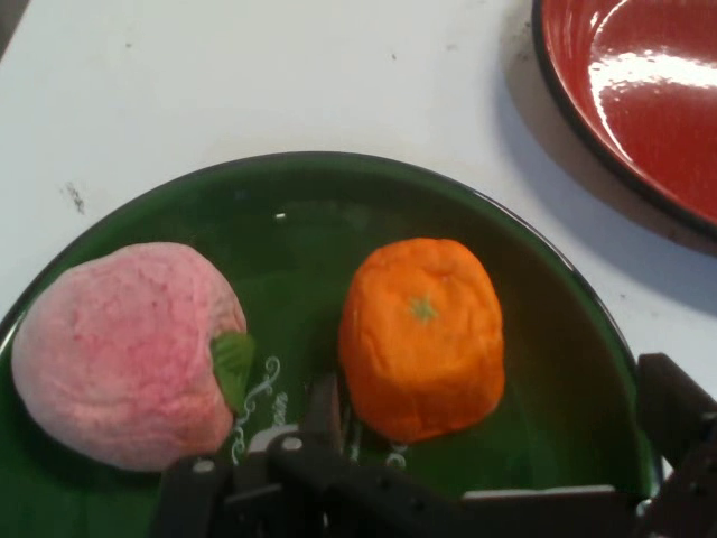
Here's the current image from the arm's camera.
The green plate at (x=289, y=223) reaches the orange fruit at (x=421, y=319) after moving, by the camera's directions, 4.8cm right, 3.5cm down and 6.0cm back.
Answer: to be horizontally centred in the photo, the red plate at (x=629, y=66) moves left.
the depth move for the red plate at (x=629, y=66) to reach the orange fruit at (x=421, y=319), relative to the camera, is closer
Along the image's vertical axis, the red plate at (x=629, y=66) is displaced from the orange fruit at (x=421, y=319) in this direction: up.
